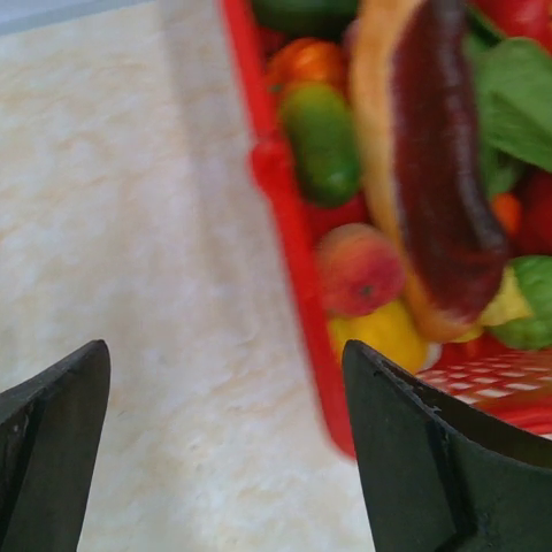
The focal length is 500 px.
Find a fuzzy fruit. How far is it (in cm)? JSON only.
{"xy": [359, 261], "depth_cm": 32.8}
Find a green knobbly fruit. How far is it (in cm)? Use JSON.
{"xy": [315, 114], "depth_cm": 33.2}
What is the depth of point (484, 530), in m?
0.066
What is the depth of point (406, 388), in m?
0.103
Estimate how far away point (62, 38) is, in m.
0.557
